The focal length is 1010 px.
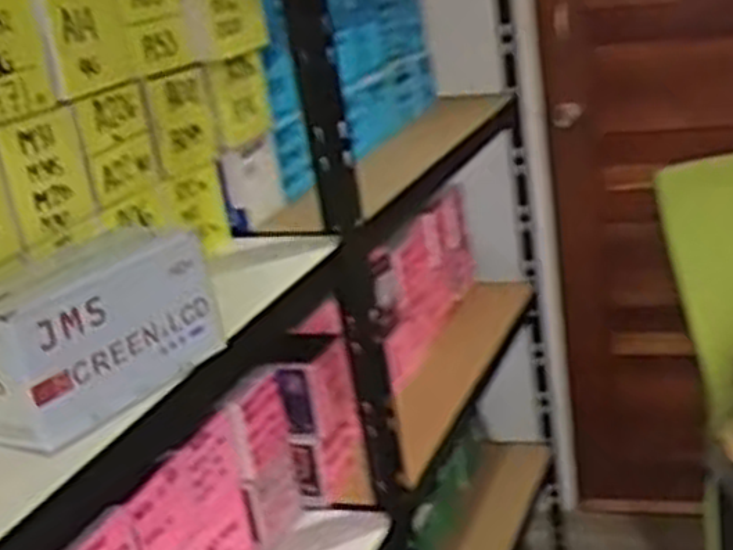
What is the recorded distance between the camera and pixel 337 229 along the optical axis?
1.05 metres

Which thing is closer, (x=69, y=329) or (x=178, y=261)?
(x=69, y=329)

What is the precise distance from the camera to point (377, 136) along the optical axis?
143.0 cm

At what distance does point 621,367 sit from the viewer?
7.274ft

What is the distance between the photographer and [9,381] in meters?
0.69

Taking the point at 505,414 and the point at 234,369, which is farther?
the point at 505,414

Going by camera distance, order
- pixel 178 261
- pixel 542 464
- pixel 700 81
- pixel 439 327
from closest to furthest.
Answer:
pixel 178 261
pixel 439 327
pixel 542 464
pixel 700 81

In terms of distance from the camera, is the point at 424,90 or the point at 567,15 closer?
the point at 424,90

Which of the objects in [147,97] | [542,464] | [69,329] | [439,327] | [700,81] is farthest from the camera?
[700,81]

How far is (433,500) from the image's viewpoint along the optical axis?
5.696ft

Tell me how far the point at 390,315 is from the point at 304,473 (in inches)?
12.99

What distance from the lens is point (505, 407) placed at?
185.0cm

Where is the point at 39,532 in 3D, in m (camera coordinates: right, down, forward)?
(-0.191, 0.154, 0.630)

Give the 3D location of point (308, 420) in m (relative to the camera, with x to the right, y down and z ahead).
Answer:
(-0.063, 0.165, 1.156)

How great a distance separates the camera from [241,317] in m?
0.86

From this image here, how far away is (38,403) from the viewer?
2.255 feet

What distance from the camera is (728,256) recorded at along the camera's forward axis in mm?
1731

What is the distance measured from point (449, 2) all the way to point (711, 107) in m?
0.65

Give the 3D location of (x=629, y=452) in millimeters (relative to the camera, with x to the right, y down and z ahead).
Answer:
(613, 414, 2270)

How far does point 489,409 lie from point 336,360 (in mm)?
712

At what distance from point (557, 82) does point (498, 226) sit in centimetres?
48.5

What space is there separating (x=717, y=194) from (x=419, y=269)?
0.57 meters

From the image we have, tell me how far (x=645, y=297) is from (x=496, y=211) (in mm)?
524
